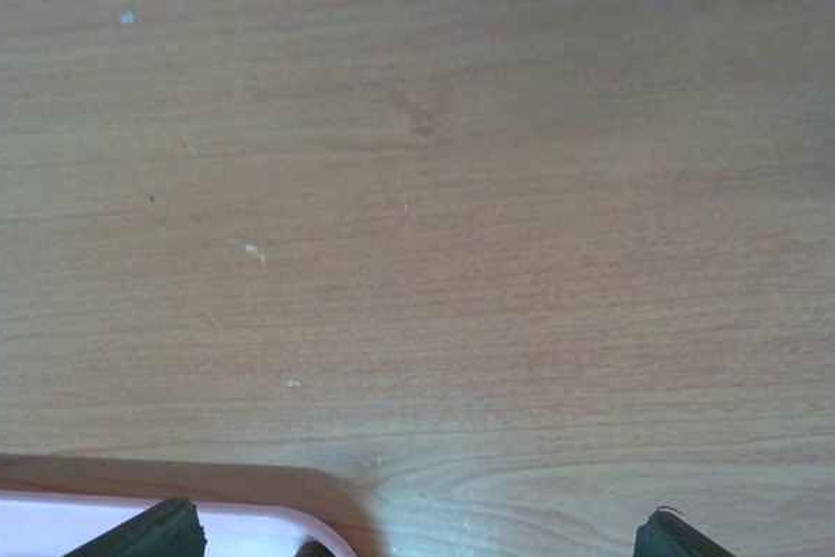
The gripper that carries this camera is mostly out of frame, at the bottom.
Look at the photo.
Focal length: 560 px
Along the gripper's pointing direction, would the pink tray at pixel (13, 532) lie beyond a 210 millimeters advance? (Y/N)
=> N
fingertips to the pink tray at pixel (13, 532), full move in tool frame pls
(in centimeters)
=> You'd move 16.7 centimeters left, 9.6 centimeters down and 9.4 centimeters forward.
